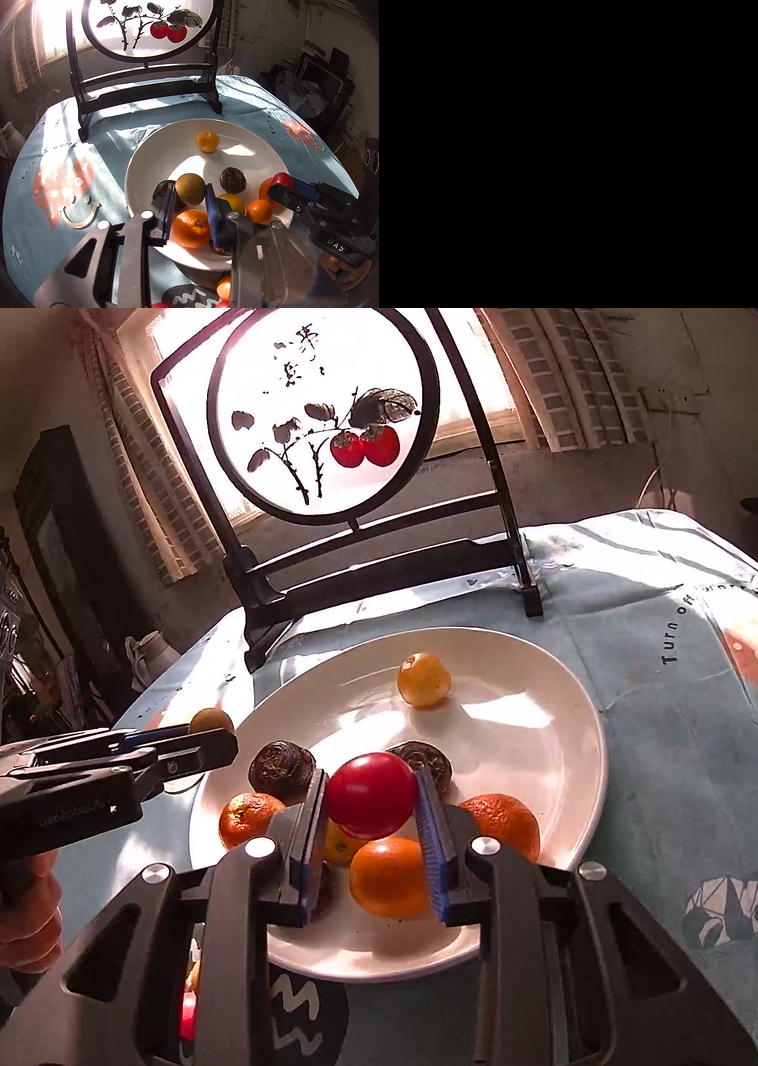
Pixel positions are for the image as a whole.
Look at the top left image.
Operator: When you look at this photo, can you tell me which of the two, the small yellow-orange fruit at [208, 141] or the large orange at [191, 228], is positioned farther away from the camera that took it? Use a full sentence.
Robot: As for the small yellow-orange fruit at [208, 141] and the large orange at [191, 228], the farther away is the small yellow-orange fruit.
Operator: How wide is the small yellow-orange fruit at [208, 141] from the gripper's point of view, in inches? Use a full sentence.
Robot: The width of the small yellow-orange fruit at [208, 141] is 1.5 in.
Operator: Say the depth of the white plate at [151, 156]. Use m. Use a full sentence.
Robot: Measured from the camera, the white plate at [151, 156] is 0.225 m away.
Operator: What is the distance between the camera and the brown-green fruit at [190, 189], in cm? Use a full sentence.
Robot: From where the picture was taken, the brown-green fruit at [190, 189] is about 11.2 cm away.
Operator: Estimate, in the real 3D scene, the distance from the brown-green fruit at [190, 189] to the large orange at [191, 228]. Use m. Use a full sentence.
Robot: The Euclidean distance from the brown-green fruit at [190, 189] to the large orange at [191, 228] measures 0.052 m.
